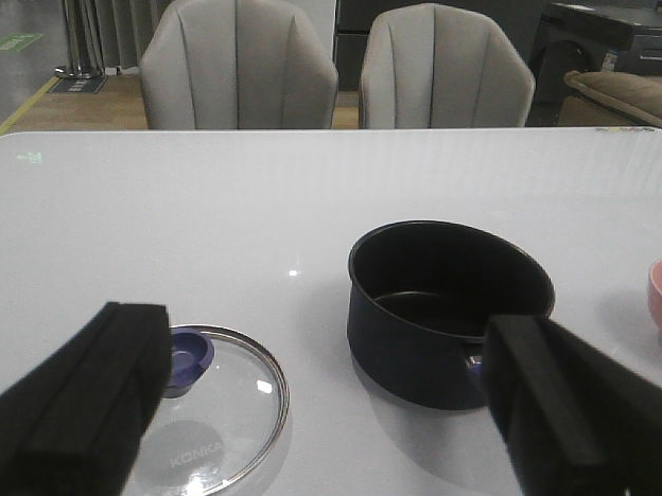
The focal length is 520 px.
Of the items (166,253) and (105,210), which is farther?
(105,210)

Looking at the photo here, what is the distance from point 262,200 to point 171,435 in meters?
0.374

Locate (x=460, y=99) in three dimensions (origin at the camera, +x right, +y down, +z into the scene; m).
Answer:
(0.354, -0.406, 1.403)

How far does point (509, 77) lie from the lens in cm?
134.1

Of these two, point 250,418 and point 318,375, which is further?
point 318,375

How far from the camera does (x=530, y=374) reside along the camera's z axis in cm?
9.0

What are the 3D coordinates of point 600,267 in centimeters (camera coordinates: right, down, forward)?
(31.7, 2.3, 61.8)

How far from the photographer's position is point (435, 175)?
81.7 cm

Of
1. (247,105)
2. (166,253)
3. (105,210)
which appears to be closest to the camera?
(166,253)

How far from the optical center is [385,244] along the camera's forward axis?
501mm

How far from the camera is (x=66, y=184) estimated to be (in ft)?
2.312

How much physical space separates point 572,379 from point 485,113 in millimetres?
1416

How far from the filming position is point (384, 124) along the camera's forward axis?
1.354 meters

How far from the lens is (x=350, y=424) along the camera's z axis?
16.12 inches

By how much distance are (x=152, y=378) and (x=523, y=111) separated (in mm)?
1417

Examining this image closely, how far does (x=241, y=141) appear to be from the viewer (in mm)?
880

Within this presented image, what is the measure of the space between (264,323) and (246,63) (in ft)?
3.264

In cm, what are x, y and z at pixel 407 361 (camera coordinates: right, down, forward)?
(5.8, 8.6, 39.9)

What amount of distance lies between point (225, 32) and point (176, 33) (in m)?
0.124

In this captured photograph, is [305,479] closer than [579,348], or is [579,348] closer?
[579,348]

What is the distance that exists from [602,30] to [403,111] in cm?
107.4

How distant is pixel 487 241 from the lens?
1.588 ft

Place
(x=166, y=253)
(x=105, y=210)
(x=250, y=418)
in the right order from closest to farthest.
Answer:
(x=250, y=418)
(x=166, y=253)
(x=105, y=210)
